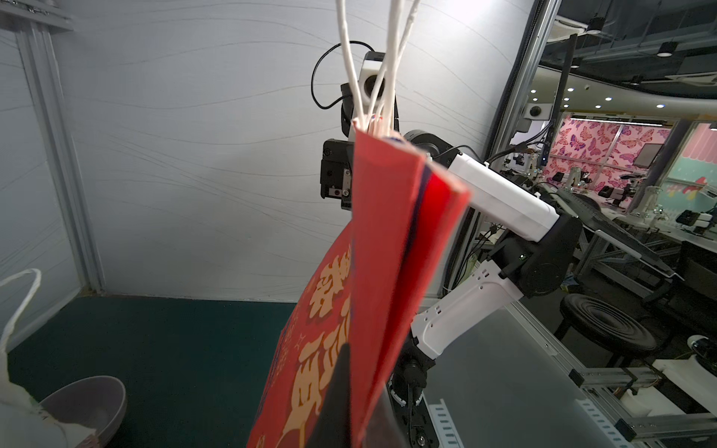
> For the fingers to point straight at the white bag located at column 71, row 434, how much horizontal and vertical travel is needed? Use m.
left: 0.206 m, down: 0.127 m
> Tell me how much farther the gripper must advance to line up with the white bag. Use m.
0.033 m
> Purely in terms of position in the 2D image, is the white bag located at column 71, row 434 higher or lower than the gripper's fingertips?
lower
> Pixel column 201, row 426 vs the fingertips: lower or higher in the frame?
lower
